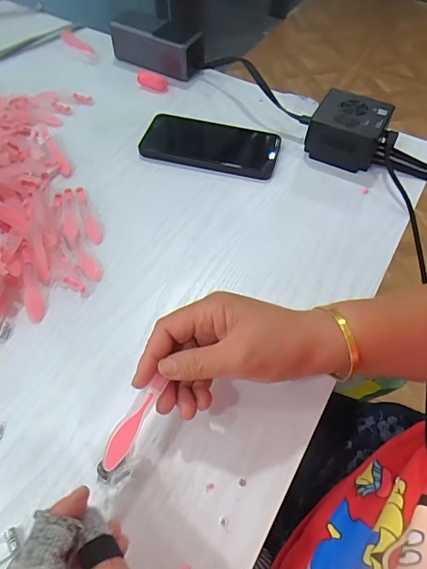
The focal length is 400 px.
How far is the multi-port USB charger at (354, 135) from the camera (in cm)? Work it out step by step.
Opposite edges: (358, 94), (334, 167)
Actual span across the view ≈ 8.9 cm
Apparent span = √((358 - 334)² + (167 - 94)²) = 77 px
Depth = focal length · actual span / apparent span = 400 · 8.9 / 77 = 46.2 cm
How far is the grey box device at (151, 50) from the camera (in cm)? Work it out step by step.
Opposite edges: (109, 28), (204, 60)
Actual span across the view ≈ 14.6 cm
Apparent span = √((204 - 109)² + (60 - 28)²) = 100 px
Depth = focal length · actual span / apparent span = 400 · 14.6 / 100 = 58.4 cm
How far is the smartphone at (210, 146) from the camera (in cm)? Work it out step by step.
Opposite edges: (144, 134), (277, 159)
Actual span across the view ≈ 16.5 cm
Apparent span = √((277 - 144)² + (159 - 134)²) = 135 px
Depth = focal length · actual span / apparent span = 400 · 16.5 / 135 = 48.9 cm
